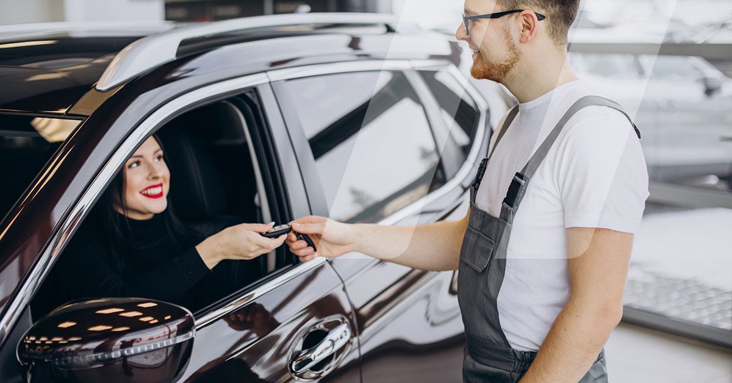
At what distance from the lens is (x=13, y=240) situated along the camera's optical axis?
1050 mm

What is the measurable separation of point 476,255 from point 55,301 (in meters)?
0.94

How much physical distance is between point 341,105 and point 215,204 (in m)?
0.45

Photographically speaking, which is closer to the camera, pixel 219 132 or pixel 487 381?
pixel 487 381

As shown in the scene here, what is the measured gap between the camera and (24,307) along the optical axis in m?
1.05

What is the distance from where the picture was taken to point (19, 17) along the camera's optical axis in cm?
509

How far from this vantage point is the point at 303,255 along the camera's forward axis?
1538mm

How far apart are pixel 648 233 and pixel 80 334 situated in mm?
5175

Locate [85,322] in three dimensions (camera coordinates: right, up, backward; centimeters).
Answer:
(-42, -20, -100)

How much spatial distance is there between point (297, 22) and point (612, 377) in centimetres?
259

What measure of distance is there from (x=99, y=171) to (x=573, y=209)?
830 mm

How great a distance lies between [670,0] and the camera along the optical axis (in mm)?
4871

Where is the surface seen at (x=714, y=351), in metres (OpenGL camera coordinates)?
(1.98, -0.91, -3.79)

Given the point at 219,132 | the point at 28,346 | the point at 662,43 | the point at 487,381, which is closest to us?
the point at 28,346

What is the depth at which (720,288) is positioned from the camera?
4.57m

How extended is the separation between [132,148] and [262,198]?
1.65 feet

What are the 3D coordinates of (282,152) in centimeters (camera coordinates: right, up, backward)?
(-20, 9, -156)

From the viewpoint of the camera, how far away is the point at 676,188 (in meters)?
3.89

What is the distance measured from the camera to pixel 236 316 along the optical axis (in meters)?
1.34

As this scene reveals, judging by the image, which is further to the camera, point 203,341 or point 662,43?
point 662,43

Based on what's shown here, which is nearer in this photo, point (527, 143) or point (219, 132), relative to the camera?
point (527, 143)

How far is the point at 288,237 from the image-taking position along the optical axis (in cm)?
151

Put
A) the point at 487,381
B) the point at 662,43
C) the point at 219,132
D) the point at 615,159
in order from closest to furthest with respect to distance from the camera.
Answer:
the point at 615,159, the point at 487,381, the point at 219,132, the point at 662,43
